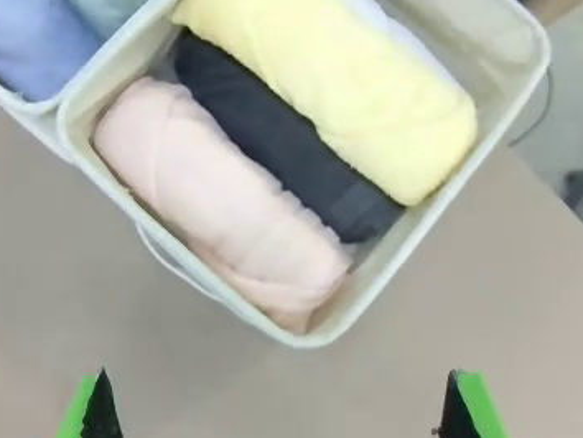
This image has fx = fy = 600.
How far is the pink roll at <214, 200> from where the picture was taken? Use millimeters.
406 millimetres
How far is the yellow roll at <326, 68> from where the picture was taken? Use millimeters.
373 millimetres
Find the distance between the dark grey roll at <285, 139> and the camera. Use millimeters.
424 millimetres
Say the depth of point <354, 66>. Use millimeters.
372 millimetres
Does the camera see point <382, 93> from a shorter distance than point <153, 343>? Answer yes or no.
yes
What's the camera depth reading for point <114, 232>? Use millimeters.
471 millimetres
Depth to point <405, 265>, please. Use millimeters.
498 millimetres
